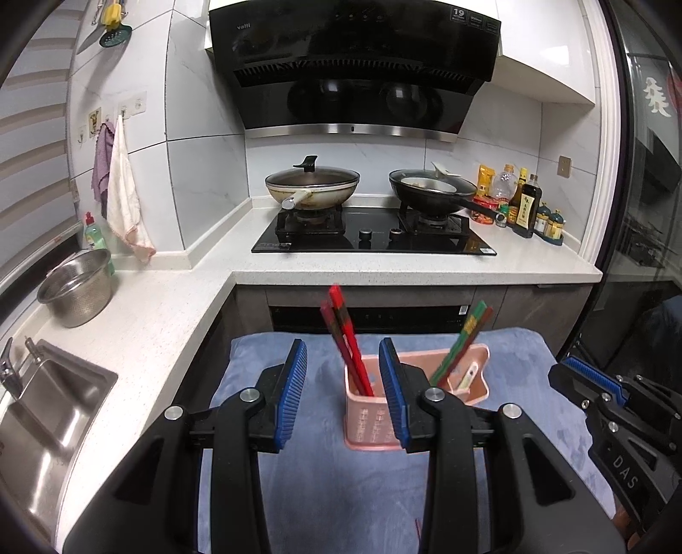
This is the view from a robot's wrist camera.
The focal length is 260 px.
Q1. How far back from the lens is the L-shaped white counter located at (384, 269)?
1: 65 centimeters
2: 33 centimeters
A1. 1

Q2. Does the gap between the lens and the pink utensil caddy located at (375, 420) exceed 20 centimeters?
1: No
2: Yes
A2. 2

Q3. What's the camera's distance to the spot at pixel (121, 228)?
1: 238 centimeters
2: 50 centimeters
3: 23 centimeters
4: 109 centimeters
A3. 2

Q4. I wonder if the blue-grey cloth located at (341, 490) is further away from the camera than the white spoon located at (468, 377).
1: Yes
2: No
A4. 2

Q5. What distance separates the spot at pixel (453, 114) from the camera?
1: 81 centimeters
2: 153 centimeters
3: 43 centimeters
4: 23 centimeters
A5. 1

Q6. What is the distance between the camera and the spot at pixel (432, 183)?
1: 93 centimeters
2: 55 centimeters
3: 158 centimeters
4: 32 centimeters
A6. 1

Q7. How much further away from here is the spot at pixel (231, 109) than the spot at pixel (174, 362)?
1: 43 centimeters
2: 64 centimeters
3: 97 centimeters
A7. 1

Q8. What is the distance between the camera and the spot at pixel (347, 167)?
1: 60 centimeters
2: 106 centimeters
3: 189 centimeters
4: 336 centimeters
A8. 2

